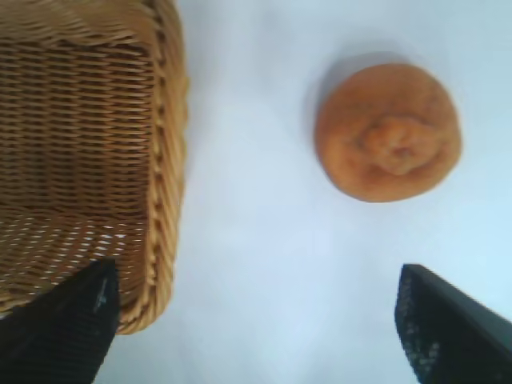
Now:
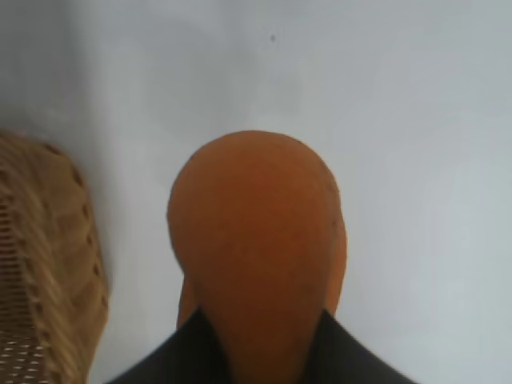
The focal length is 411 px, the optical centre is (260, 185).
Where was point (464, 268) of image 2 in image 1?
out of view
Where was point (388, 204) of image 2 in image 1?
[473, 162]
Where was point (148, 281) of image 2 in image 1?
[227, 203]
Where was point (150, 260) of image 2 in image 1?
[233, 184]
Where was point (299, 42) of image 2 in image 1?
out of view
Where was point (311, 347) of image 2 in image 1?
on the gripper
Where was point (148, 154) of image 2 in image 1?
[253, 79]
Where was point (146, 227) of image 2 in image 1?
[236, 152]
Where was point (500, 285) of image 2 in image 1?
out of view
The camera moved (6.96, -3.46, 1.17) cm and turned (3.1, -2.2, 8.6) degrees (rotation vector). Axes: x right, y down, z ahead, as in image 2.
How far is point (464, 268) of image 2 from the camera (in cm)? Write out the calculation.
Match in image 1: out of view, so can't triangulate
Estimated depth ≈ 27.3 cm
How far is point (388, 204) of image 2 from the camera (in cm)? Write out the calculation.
Match in image 1: (473, 162)
Lens distortion: small
With the camera's turn undone = (473, 162) rotated by (-3.1, 2.2, -8.6) degrees = (488, 151)
Disparity in x = 488 - 388 = 100 px
Pixels from centre = 488 - 260 = 228 px
Depth = (focal length · move right - pixels from centre · move ahead) / disparity = (411 · 6.96 - 228 · 1.17) / 100 = (2860.56 - 266.76) / 100 = 2593.8 / 100 = 25.9 cm
